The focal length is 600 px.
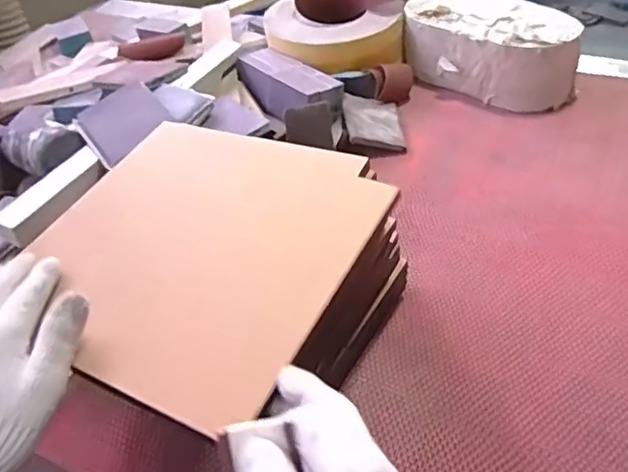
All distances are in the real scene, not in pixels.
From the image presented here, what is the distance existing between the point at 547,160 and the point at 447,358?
0.339 metres

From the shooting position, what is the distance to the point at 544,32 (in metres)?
0.846

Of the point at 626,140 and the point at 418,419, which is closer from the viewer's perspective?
the point at 418,419

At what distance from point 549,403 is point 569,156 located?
36.9 centimetres

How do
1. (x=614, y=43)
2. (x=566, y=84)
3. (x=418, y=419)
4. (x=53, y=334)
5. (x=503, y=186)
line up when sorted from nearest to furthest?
(x=53, y=334) < (x=418, y=419) < (x=503, y=186) < (x=566, y=84) < (x=614, y=43)

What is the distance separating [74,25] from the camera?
49.55 inches

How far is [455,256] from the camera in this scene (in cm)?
73.9

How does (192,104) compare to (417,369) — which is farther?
(192,104)

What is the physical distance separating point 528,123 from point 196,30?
630mm

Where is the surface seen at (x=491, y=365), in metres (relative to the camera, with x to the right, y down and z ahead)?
(0.185, 0.131, 0.640)

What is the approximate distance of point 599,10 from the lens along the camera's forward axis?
2.244 m

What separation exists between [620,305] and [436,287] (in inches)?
7.75

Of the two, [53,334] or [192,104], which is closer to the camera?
[53,334]

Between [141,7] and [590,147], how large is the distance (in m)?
1.128

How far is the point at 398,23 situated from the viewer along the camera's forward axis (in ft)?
3.160

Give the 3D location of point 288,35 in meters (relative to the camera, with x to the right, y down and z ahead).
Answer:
(-0.044, -0.347, 0.988)

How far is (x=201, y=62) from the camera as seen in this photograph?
934mm

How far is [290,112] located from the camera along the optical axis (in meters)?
0.834

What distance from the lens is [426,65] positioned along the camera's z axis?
3.150 ft

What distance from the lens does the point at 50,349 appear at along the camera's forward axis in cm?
40.1

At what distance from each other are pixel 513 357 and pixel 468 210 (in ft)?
0.701

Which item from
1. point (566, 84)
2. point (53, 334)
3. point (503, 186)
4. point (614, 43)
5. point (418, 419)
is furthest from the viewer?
point (614, 43)

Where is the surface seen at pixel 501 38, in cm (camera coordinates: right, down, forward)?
(27.7, -29.6, 85.4)
